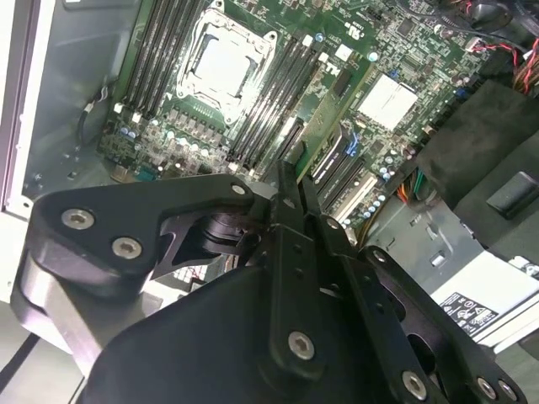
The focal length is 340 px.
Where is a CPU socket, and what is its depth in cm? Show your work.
Pixel: (227, 61)
Opposite edges: (203, 101), (244, 27)
Span in the image = sqrt((244 - 203)^2 + (101 - 27)^2) = 85 px
Actual span: about 8.3 cm
Distance = focal length * actual span / span in the image = 340 * 8.3 / 85 = 33.2 cm
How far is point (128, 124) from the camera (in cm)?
36.9
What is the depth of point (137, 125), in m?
0.369
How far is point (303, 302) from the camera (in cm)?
7.7
